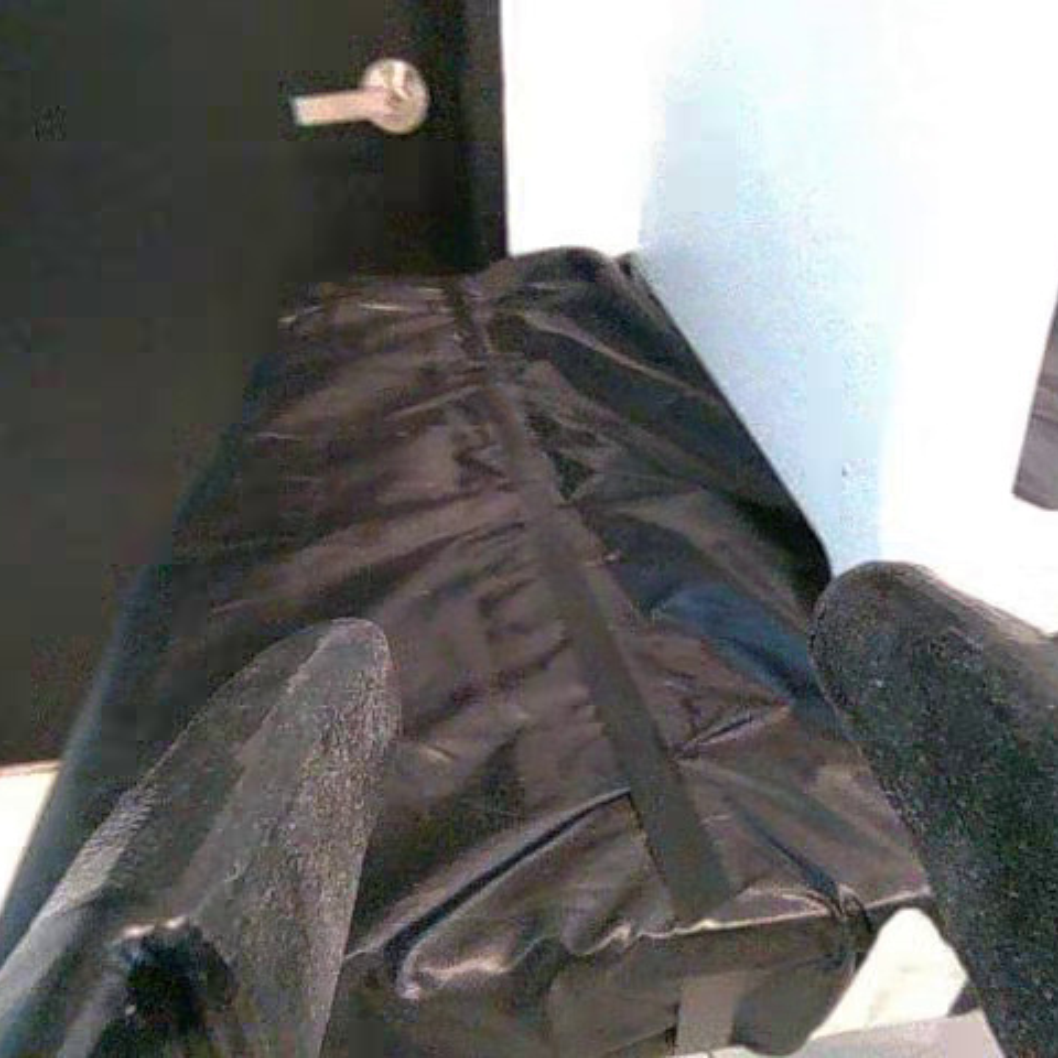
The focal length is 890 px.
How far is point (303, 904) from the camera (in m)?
0.072
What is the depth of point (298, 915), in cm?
7.0
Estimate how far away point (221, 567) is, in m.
0.340
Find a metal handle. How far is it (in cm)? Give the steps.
Location: (371, 95)
Endpoints: (300, 95), (428, 95)
Apparent size = 428 - 300 = 128 px
True size ≈ 12.0 cm
Distance from the camera = focal length × true size / apparent size = 890 × 12.0 / 128 = 83.4 cm
